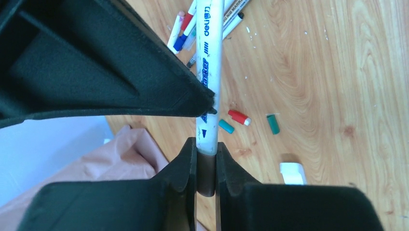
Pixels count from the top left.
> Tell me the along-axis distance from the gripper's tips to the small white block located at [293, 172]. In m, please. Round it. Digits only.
0.06
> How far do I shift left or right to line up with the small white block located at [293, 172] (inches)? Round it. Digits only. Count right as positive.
5
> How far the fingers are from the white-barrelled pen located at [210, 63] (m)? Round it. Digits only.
0.07
